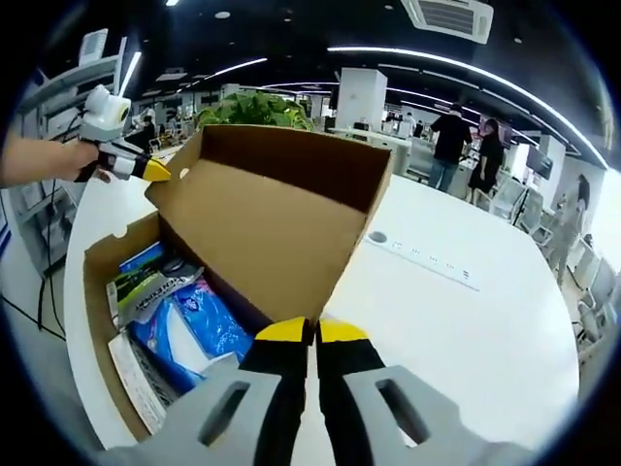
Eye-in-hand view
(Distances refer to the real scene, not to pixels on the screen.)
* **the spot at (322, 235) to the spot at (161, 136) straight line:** 621.3 cm.
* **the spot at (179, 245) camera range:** 22.7 cm.
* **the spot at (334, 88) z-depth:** 489.0 cm.
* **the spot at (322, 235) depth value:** 17.9 cm.
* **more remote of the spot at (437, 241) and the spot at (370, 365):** The spot at (437, 241).
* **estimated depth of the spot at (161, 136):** 407.4 cm.
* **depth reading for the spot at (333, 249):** 17.2 cm.
